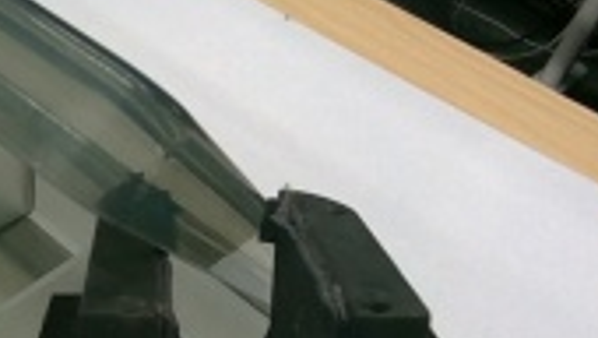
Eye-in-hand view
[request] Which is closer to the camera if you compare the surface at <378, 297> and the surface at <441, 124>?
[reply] surface at <378, 297>
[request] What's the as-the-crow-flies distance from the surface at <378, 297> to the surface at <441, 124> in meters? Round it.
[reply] 0.26
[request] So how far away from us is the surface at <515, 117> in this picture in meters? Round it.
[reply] 0.40
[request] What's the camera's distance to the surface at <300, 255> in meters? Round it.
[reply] 0.09
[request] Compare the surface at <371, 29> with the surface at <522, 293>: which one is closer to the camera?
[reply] surface at <522, 293>
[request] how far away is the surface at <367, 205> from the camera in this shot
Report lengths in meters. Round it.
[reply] 0.28
